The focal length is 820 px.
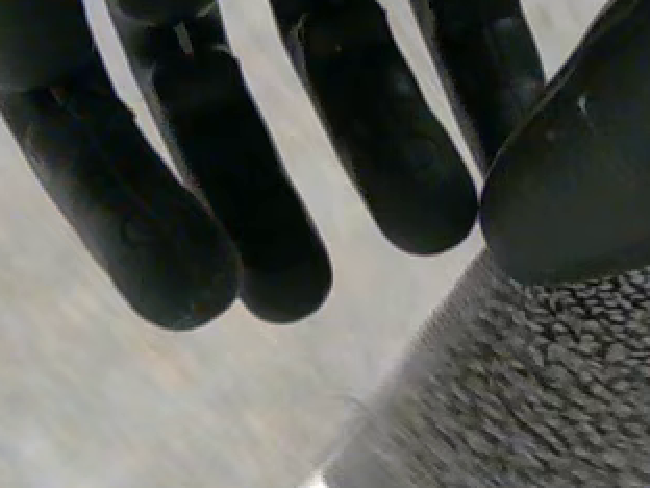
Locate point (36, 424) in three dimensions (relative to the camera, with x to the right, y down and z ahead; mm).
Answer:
(-207, 131, 604)

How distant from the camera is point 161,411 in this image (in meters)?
0.623

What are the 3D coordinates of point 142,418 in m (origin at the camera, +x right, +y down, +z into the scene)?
(-0.135, 0.131, 0.620)

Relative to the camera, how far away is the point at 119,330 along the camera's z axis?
613 millimetres

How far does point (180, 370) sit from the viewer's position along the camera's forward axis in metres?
0.624

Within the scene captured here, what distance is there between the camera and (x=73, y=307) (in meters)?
0.604

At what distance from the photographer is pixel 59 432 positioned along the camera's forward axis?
1.993 ft

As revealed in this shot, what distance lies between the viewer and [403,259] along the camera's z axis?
2.158ft

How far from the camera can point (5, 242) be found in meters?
0.591

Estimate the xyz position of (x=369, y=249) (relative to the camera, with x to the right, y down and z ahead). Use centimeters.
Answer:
(3.7, 0.5, 65.2)

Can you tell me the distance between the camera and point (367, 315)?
654mm

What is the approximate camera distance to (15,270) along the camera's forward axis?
594 mm
